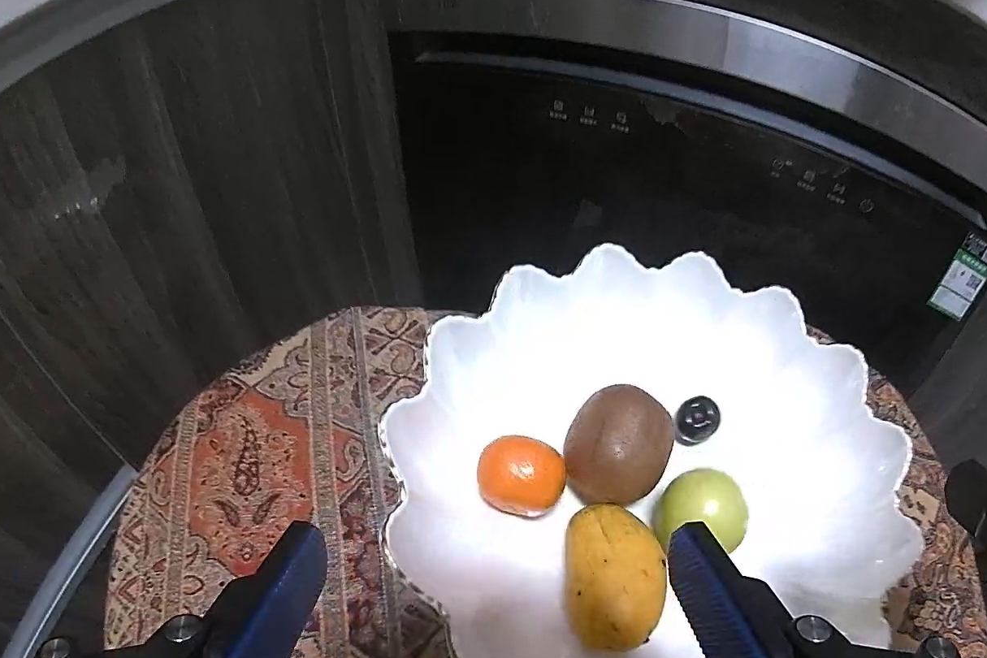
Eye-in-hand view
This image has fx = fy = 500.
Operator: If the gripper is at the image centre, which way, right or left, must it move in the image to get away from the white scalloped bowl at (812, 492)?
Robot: Left
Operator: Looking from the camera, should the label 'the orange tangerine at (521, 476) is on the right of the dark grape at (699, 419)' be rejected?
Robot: Yes
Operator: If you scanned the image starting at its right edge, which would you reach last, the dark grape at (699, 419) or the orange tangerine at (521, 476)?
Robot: The orange tangerine
